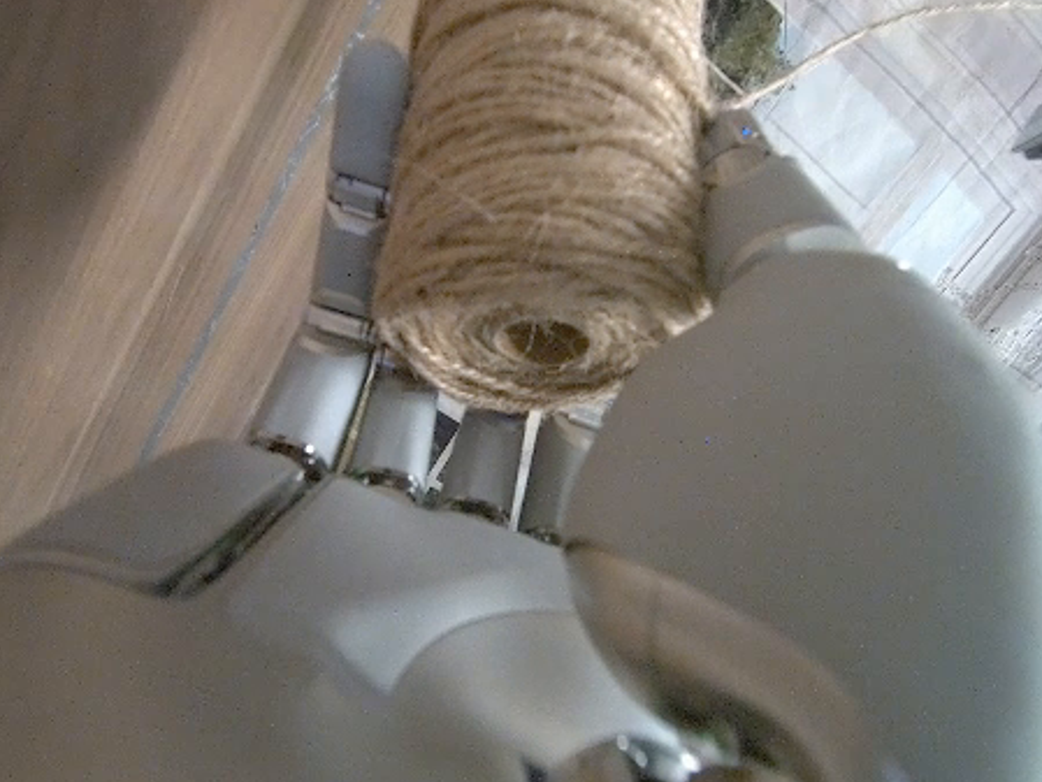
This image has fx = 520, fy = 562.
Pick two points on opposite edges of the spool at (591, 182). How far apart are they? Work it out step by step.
True size ≈ 5.8 cm
Edges: (392, 180), (700, 184)
Apparent size = √((700 − 392)² + (184 − 180)²) = 308 px
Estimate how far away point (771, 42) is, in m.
0.53
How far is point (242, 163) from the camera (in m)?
0.26
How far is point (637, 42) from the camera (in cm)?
9.2
